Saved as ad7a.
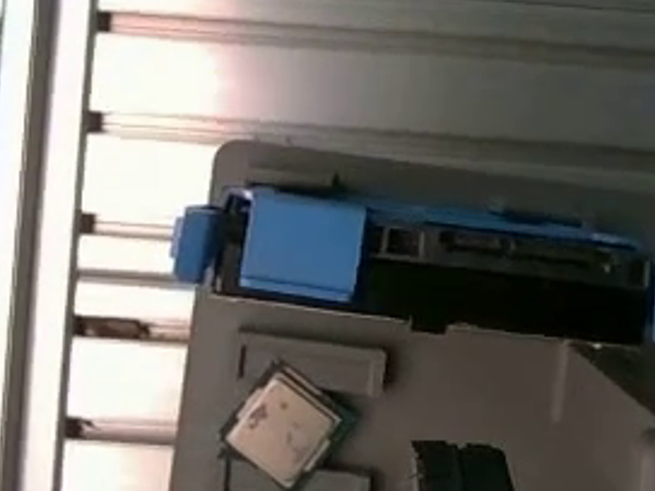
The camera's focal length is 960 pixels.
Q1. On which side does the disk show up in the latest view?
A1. right

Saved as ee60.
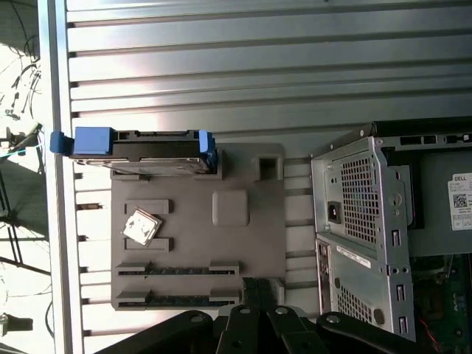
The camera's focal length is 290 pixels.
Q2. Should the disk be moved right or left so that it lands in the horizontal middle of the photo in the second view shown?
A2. right

